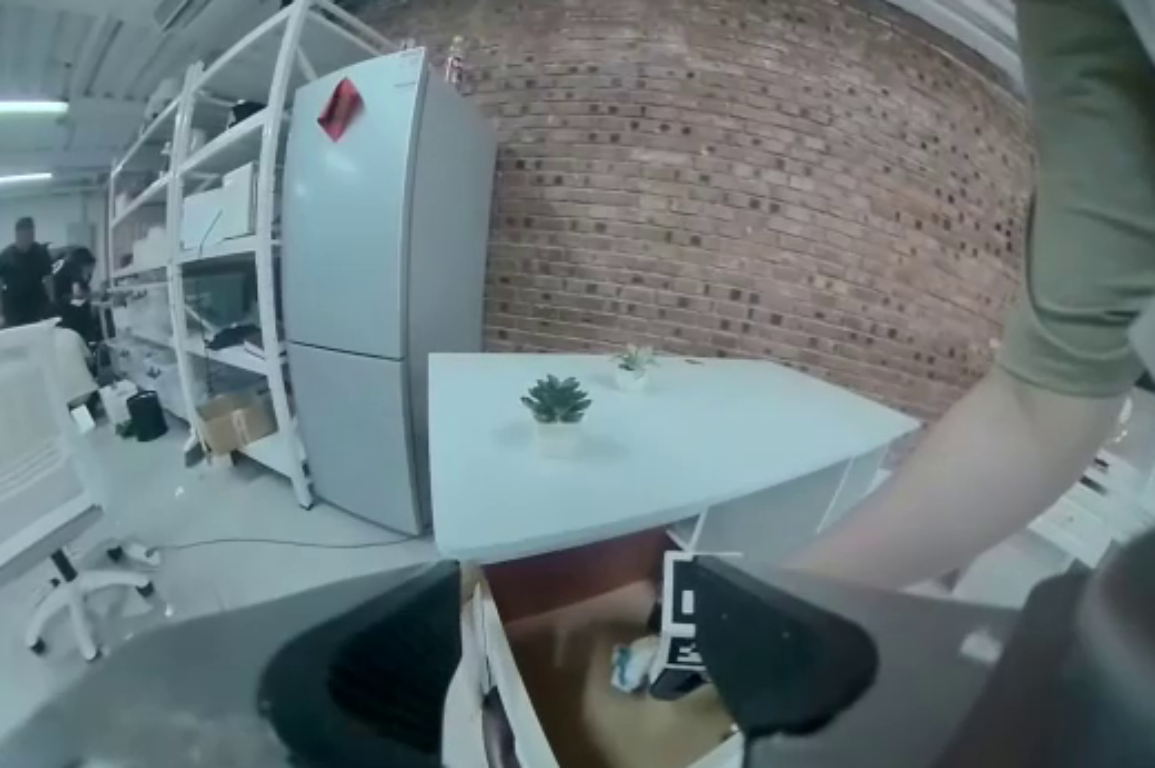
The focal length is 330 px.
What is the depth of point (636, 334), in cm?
123.8
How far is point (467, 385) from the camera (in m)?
0.557
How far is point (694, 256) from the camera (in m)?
1.104
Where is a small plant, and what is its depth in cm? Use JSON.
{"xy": [556, 398], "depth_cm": 34.7}
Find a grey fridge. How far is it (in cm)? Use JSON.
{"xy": [385, 283], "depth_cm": 77.9}
